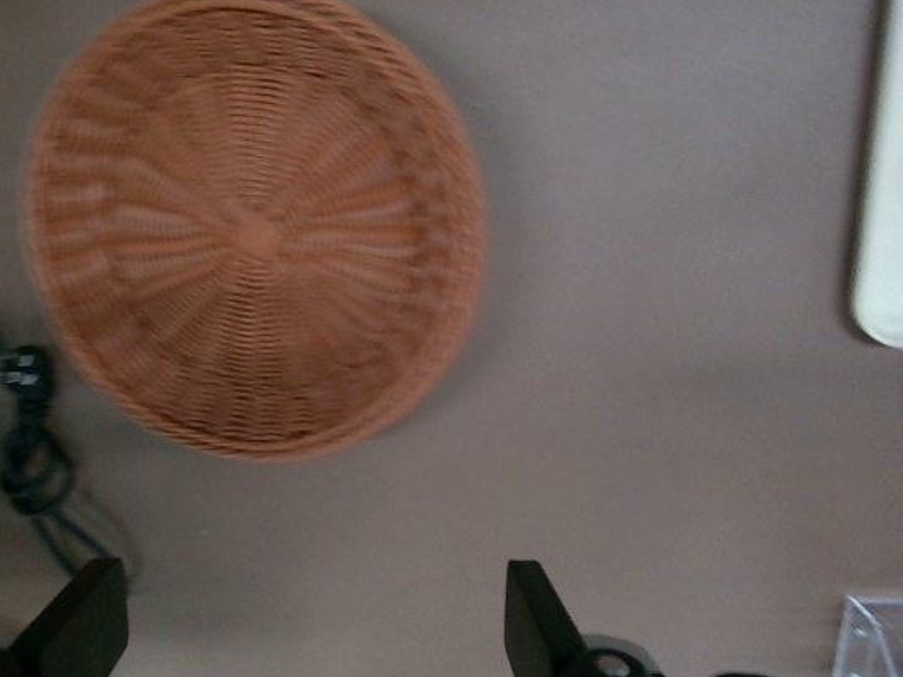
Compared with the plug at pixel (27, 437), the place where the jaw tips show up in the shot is lower.
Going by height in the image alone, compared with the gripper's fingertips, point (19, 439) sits higher.
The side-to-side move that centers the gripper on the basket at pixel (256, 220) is 2.5 inches left.
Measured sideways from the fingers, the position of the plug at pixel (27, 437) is 10.1 inches left.
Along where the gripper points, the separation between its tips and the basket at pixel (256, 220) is 11.9 inches.
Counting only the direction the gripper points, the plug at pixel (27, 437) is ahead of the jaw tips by 13.6 inches.
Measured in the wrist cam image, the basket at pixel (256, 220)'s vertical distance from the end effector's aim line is 3.9 inches up.
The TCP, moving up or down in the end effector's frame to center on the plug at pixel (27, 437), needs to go 2.6 inches down.
